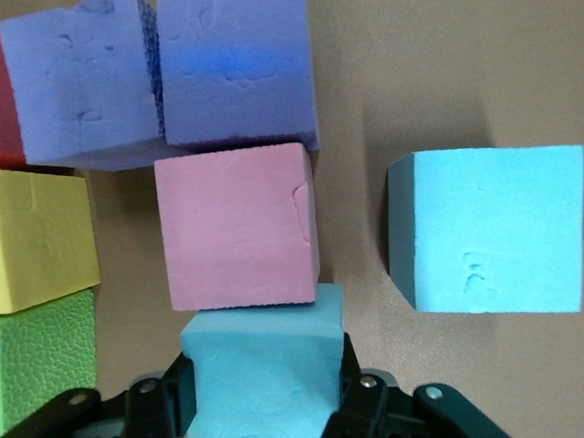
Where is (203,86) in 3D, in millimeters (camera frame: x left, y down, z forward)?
(36, -53, 138)

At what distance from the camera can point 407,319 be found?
19.2cm

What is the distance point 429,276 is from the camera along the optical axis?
0.134 m

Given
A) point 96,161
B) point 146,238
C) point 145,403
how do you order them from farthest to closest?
point 146,238, point 96,161, point 145,403

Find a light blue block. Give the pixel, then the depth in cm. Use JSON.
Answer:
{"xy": [264, 364], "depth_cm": 12.5}

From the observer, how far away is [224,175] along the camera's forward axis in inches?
5.46

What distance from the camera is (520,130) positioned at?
0.596ft

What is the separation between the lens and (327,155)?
0.635ft

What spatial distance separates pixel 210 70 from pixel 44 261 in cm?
12.6

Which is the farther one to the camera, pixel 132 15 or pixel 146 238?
pixel 146 238

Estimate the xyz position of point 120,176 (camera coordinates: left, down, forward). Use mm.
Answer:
(102, -26, 207)

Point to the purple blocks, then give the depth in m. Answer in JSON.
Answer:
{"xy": [155, 78], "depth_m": 0.142}

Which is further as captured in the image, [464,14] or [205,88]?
[464,14]

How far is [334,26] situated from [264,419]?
0.191 metres

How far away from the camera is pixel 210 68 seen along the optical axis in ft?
0.450

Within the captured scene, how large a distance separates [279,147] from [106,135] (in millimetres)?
71

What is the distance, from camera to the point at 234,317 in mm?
137

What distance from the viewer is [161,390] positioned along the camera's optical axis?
11.0cm
